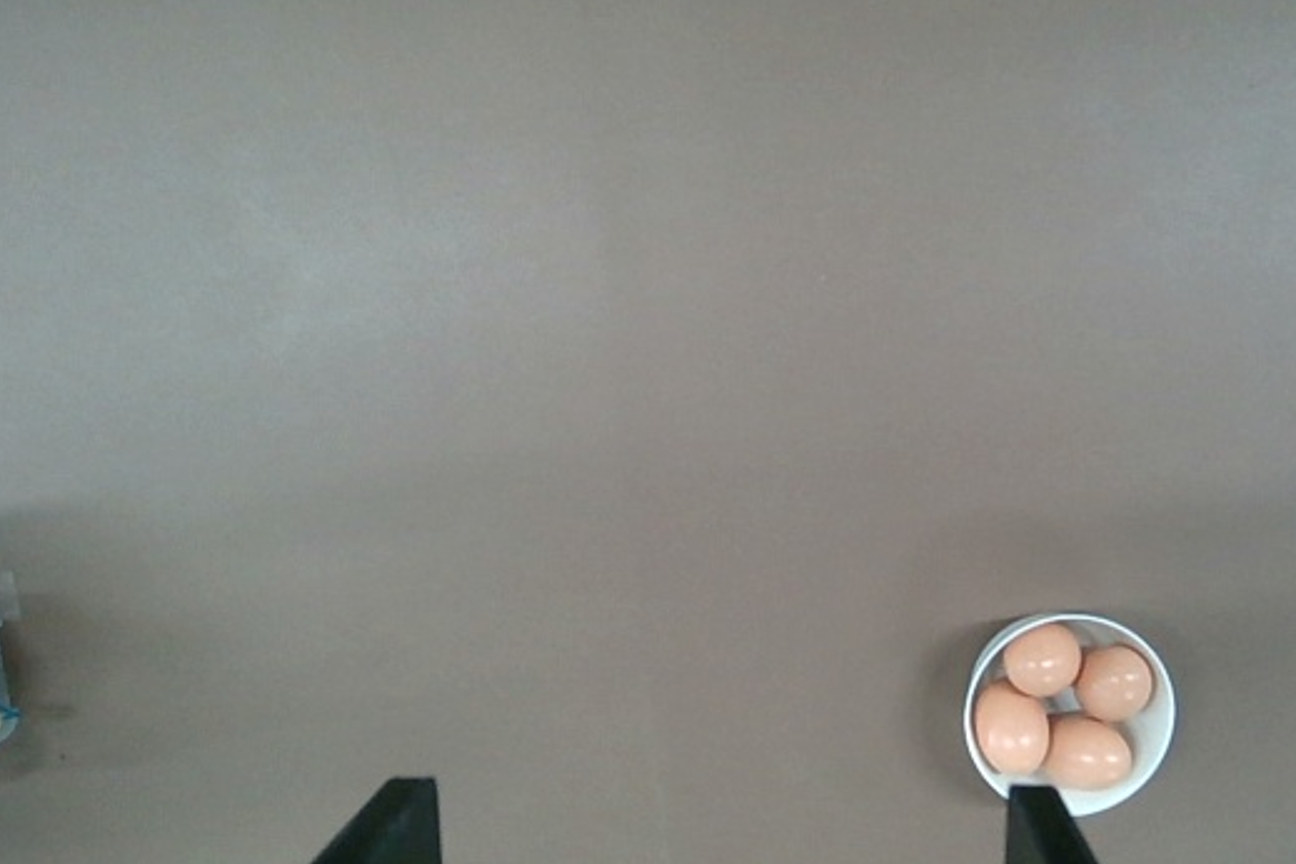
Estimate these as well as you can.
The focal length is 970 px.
If I pad the canvas so the bowl at x=1147, y=730 ends up centred, which side needs no padding, right or left?
(a) right
(b) left
(b)
If the orange-brown egg at x=1042, y=660 were dragged vertically to the bottom of the photo, would the bottom-left quarter contain it?
(a) yes
(b) no
(b)
In a list sorted by decreasing x-coordinate, would an object exactly at the image centre come after or before the bowl at x=1147, y=730?
(a) before
(b) after
(b)
Which way should the orange-brown egg at x=1042, y=660 be pushed to move it toward the nearest side edge of the photo, left or right?
(a) right
(b) left
(a)
